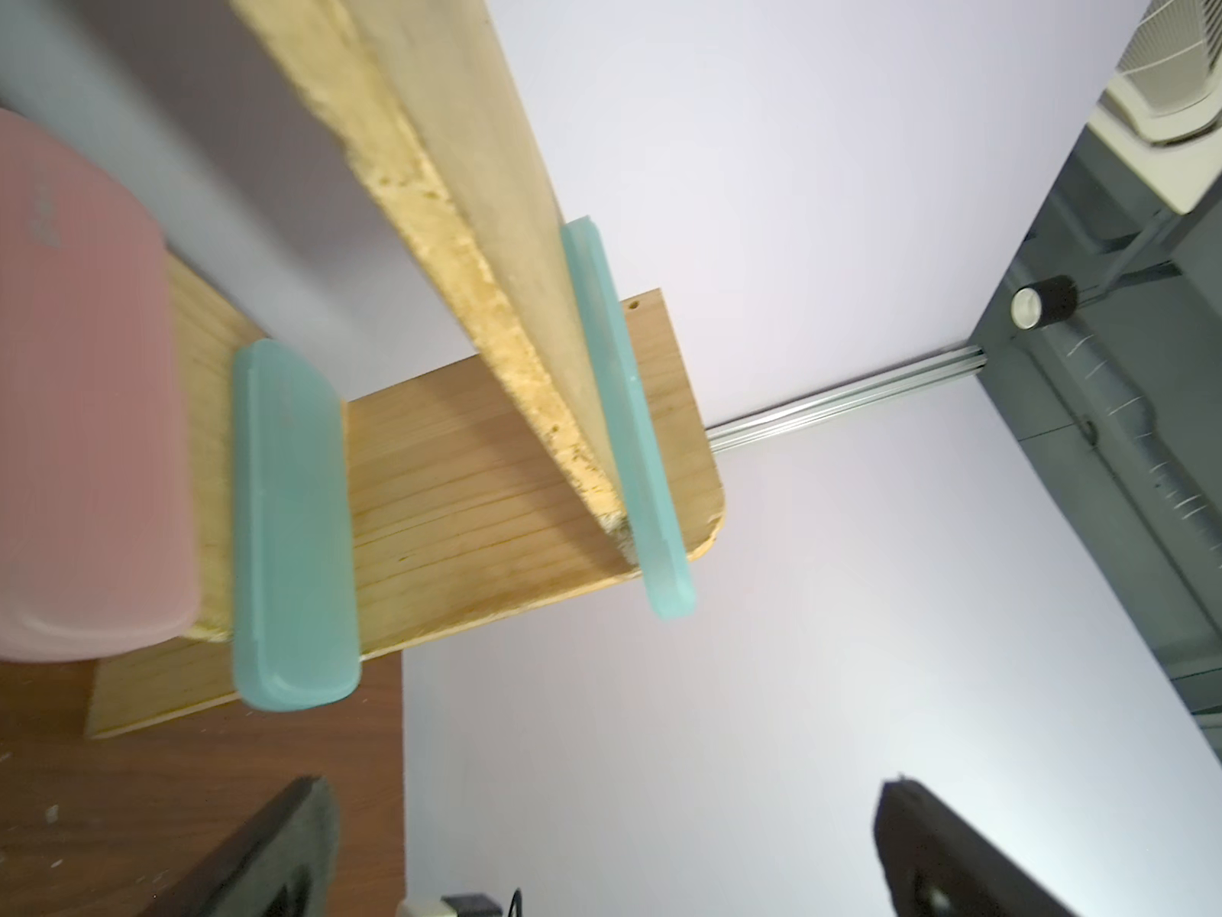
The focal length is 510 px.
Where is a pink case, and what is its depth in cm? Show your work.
Position in the image: (73, 539)
Edges: (69, 149), (73, 659)
Apparent size = sqrt((73 - 69)**2 + (659 - 149)**2) = 510 px
True size ~ 21.5 cm
Distance = focal length * true size / apparent size = 510 * 21.5 / 510 = 21.5 cm
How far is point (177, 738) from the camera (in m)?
0.43
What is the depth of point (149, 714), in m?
0.36
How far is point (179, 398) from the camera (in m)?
0.26
